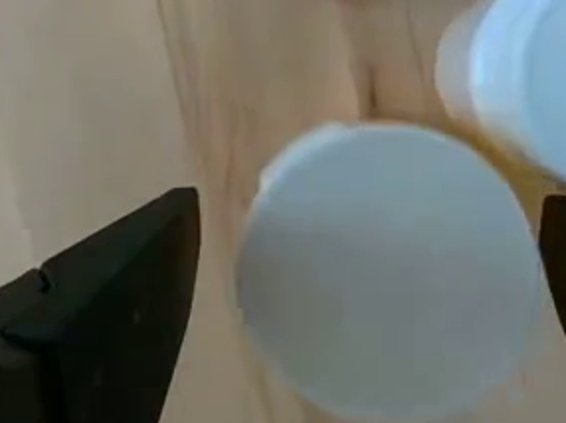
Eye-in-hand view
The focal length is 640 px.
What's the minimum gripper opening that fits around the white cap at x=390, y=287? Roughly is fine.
Measured across, the white cap at x=390, y=287 comes to 4 cm.
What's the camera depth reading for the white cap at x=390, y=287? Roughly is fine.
From the lens, the white cap at x=390, y=287 is about 9 cm away.
